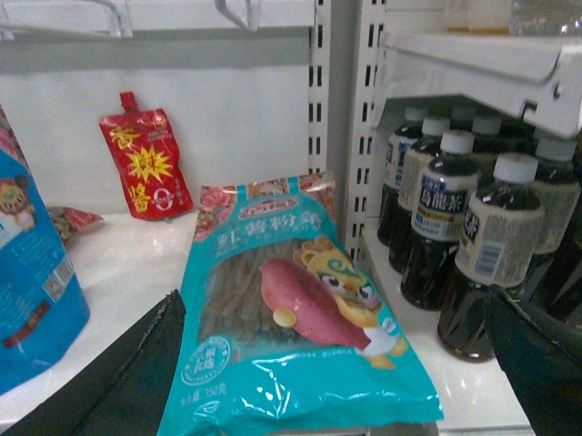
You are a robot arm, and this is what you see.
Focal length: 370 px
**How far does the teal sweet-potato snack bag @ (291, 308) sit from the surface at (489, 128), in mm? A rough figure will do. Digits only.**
309

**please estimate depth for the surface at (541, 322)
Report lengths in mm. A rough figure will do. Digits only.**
82

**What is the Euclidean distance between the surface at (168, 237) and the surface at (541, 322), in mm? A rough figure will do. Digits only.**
476

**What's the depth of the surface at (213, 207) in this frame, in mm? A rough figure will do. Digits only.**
532

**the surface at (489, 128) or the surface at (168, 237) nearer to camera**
surface at (489, 128)

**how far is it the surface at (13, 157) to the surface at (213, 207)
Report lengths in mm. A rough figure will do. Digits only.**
258

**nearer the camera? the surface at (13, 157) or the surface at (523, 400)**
surface at (523, 400)

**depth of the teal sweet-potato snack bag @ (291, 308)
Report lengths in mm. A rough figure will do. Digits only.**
307

